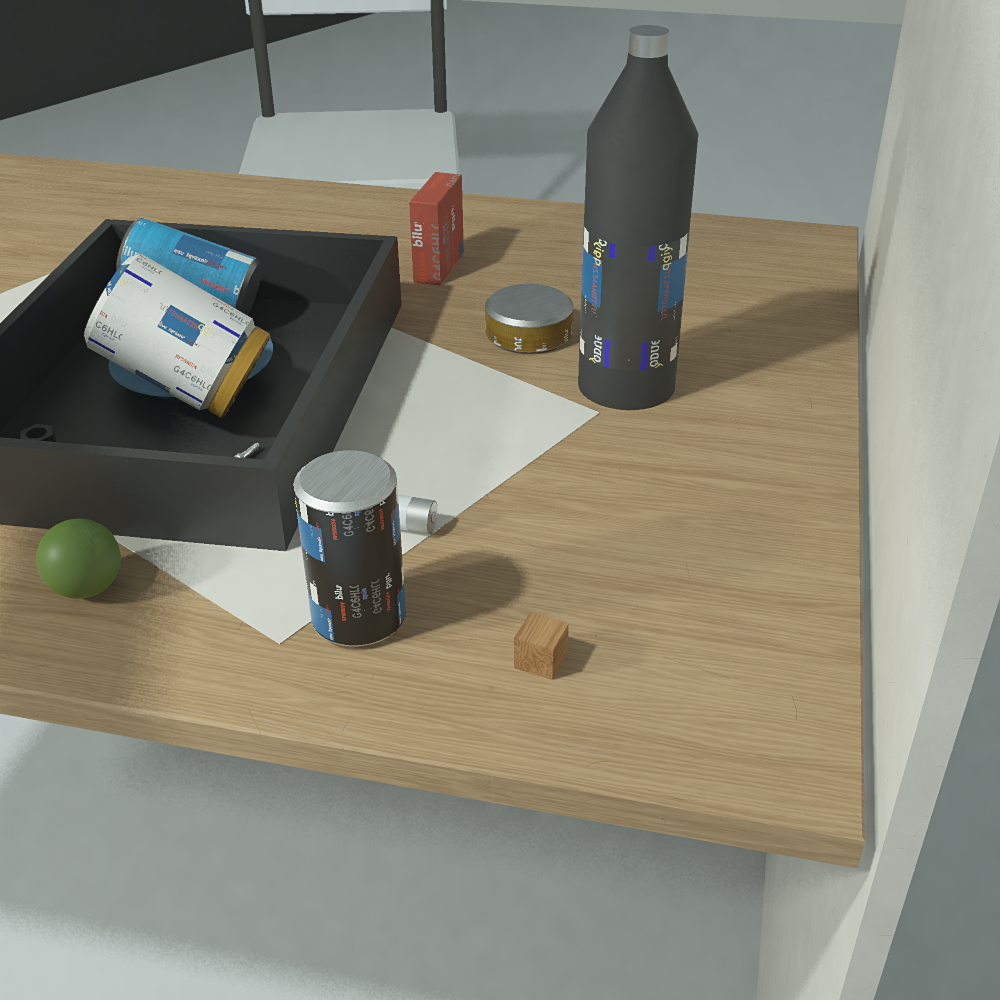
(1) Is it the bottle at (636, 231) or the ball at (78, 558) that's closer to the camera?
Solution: the ball
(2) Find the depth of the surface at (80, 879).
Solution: ~1.625 m
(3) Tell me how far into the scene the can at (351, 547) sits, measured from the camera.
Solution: ~0.773 m
